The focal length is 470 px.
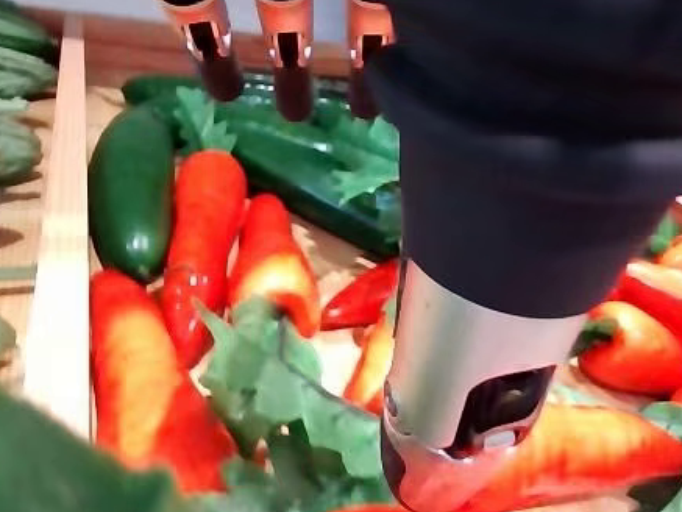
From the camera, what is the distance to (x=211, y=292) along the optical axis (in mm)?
209

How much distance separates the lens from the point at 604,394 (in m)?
0.252

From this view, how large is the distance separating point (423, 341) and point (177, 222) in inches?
7.39

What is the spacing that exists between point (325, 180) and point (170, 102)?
14.2 centimetres

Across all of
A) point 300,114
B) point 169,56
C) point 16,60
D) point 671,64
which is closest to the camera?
point 671,64

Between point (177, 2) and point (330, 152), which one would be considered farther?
point (330, 152)

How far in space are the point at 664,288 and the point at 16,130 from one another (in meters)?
0.376

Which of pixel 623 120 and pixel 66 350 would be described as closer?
pixel 623 120

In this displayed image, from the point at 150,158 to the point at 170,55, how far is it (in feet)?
0.986

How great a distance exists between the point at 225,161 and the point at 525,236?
0.240 metres

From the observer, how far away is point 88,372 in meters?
0.137

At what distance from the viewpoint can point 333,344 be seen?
242 millimetres

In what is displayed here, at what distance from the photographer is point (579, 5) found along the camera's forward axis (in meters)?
0.044

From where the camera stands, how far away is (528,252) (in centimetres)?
6.4

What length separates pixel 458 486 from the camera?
0.093 meters

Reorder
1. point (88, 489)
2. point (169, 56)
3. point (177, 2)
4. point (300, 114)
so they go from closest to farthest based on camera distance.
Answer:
point (88, 489), point (177, 2), point (300, 114), point (169, 56)

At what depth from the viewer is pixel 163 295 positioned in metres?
0.210

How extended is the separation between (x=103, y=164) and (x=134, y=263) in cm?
7.5

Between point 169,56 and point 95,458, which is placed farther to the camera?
point 169,56

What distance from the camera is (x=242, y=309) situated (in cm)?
19.0

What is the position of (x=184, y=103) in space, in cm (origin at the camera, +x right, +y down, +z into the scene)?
(-11.5, -11.2, 33.9)

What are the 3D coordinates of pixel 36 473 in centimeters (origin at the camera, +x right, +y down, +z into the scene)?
(-5.3, 3.8, 8.5)

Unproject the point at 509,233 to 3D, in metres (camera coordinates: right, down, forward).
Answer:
(0.023, -0.003, 0.063)
